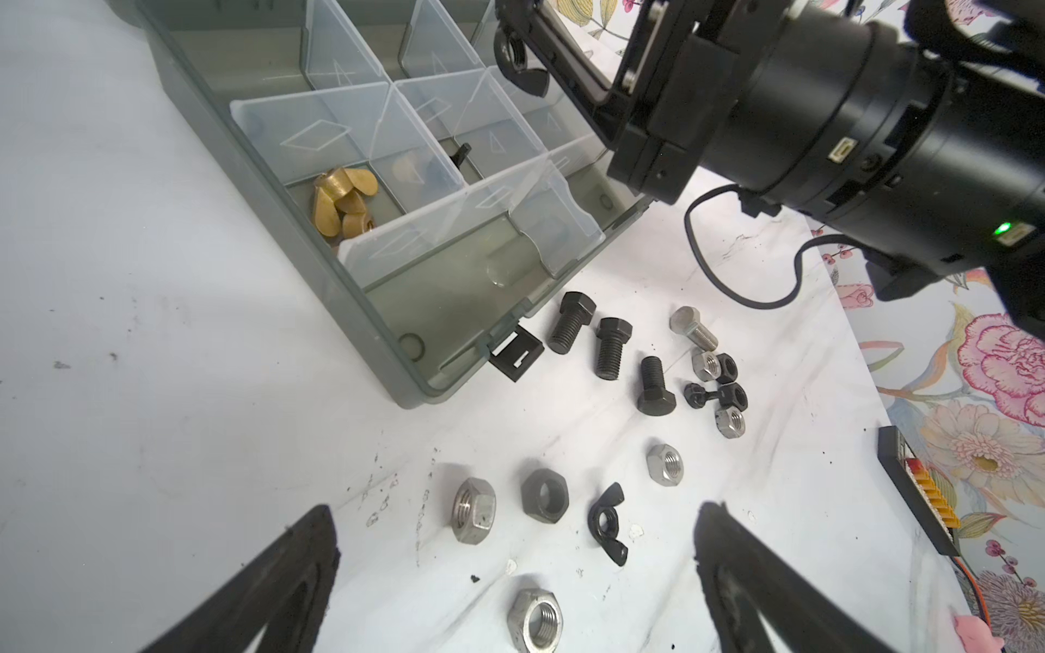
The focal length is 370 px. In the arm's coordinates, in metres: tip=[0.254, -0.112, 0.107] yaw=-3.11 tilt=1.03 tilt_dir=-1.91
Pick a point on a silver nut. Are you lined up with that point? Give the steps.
Silver nut: at (535, 615)
Where the gripper would land, going straight down: (403, 521)
Gap right in the picture ≈ 0.068 m
Gap up in the picture ≈ -0.040 m
Picture right, in the arm's axes = (cos(yaw), sin(yaw)) = (cos(-3.11), sin(-3.11)) = (-1.000, -0.032)
Picture up, in the arm's axes = (-sin(yaw), cos(yaw)) = (0.032, -1.000)
Move = gap right · picture right + gap up · picture up = 0.068 · (-1.000, -0.032) + (-0.040) · (0.032, -1.000) = (-0.069, 0.038) m
Target = tip + move = (0.254, -0.112) + (-0.069, 0.038) = (0.185, -0.074) m
Distance to move = √((-0.069)² + 0.038²) = 0.079 m
Lined up (within 0.02 m)? 0.079 ≥ 0.02, so no
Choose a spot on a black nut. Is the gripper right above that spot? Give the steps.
Black nut: at (546, 509)
Where the gripper would land, going straight down: (403, 521)
Gap right in the picture ≈ 0.074 m
Gap up in the picture ≈ 0.004 m
Picture right, in the arm's axes = (cos(yaw), sin(yaw)) = (cos(-3.11), sin(-3.11)) = (-1.000, -0.032)
Picture up, in the arm's axes = (-sin(yaw), cos(yaw)) = (0.032, -1.000)
Move = gap right · picture right + gap up · picture up = 0.074 · (-1.000, -0.032) + 0.004 · (0.032, -1.000) = (-0.074, -0.006) m
Target = tip + move = (0.254, -0.112) + (-0.074, -0.006) = (0.180, -0.118) m
Distance to move = √((-0.074)² + (-0.006)²) = 0.074 m
Lined up (within 0.02 m)? 0.074 ≥ 0.02, so no
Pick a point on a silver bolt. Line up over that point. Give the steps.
Silver bolt: at (683, 322)
Where the gripper would land, going straight down: (403, 521)
Gap right in the picture ≈ 0.232 m
Gap up in the picture ≈ 0.144 m
Picture right, in the arm's axes = (cos(yaw), sin(yaw)) = (cos(-3.11), sin(-3.11)) = (-1.000, -0.032)
Picture up, in the arm's axes = (-sin(yaw), cos(yaw)) = (0.032, -1.000)
Move = gap right · picture right + gap up · picture up = 0.232 · (-1.000, -0.032) + 0.144 · (0.032, -1.000) = (-0.227, -0.151) m
Target = tip + move = (0.254, -0.112) + (-0.227, -0.151) = (0.027, -0.263) m
Distance to move = √((-0.227)² + (-0.151)²) = 0.273 m
Lined up before the move (within 0.02 m)? 0.273 ≥ 0.02, so no
